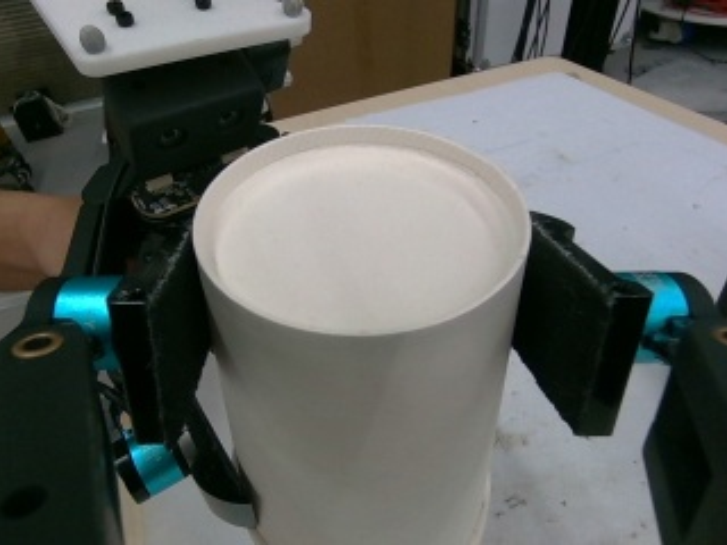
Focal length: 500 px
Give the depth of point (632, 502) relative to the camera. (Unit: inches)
8.8 in
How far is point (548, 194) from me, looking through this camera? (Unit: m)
0.410 m
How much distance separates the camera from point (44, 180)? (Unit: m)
1.681 m
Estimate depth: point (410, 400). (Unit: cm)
7.4 cm
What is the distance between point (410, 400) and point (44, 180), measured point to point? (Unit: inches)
79.3 in
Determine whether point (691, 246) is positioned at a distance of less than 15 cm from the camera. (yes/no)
no
